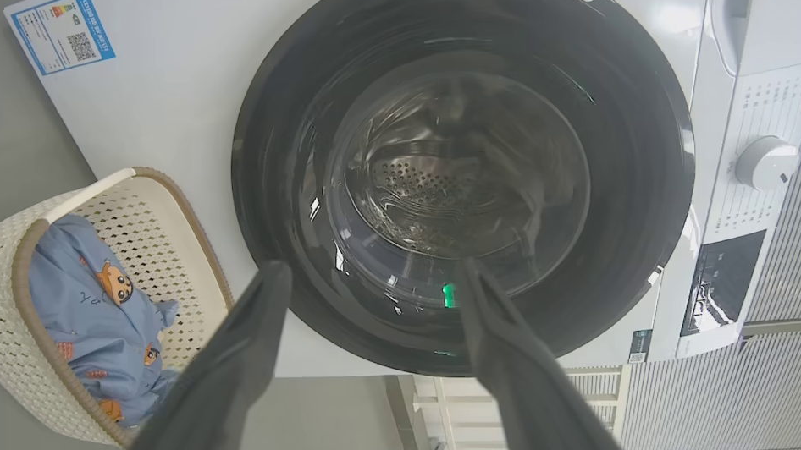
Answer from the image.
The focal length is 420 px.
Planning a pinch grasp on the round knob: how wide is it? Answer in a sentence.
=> In reality, the round knob is 5.3 cm wide.
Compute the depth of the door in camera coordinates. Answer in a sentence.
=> The distance between the lens and the door is 40.8 cm.
